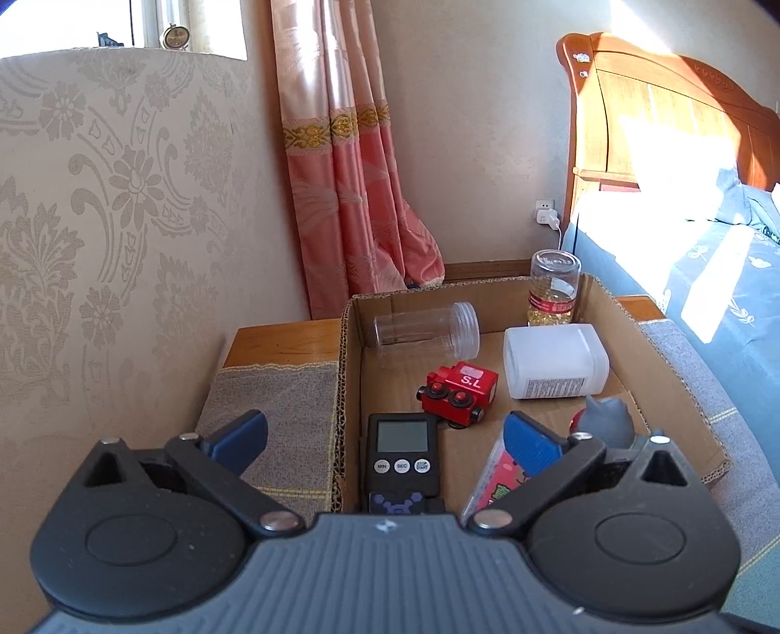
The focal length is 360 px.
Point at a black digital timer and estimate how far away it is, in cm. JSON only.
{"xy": [402, 456], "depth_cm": 24.4}
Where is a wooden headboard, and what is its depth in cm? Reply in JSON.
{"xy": [615, 80], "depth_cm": 88.8}
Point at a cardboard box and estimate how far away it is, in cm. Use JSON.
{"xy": [643, 379], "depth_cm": 24.9}
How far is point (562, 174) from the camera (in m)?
1.25
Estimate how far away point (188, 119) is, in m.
0.32
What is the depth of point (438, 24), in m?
0.91
